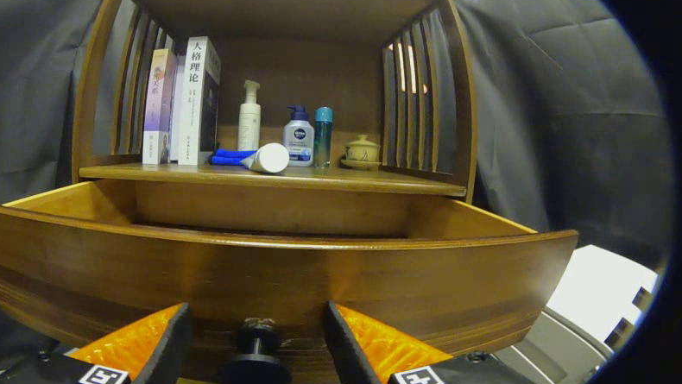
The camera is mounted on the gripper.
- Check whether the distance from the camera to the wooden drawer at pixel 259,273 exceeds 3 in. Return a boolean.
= true
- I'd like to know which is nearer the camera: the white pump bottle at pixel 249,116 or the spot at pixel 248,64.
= white pump bottle at pixel 249,116
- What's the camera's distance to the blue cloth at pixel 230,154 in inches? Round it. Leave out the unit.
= 18
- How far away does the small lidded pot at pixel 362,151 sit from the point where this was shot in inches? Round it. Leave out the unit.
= 23
